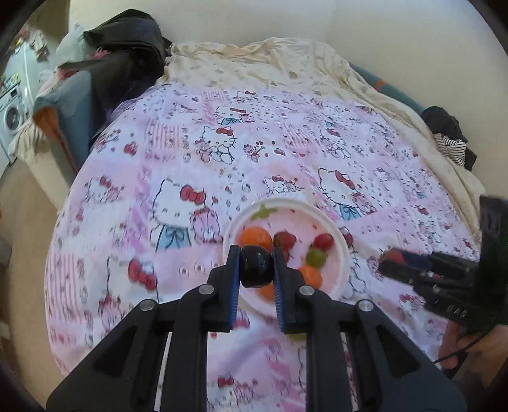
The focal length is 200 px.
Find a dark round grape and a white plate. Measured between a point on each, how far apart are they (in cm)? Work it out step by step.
Dark round grape: pixel (255, 265), depth ≈ 10.6 cm
White plate: pixel (341, 250), depth ≈ 29.4 cm
Gap in the image plane ≈ 14.8 cm
Depth gap = 29.4 − 10.6 = 18.8 cm
Total distance = √(gap in the image plane² + depth gap²) = √(14.8² + 18.8²) = 23.9 cm
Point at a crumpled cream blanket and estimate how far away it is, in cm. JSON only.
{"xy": [285, 63], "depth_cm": 98.7}
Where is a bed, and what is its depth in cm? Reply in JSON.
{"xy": [222, 152], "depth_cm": 39.8}
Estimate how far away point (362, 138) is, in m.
0.570
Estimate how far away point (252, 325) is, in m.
0.207
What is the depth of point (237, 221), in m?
0.290
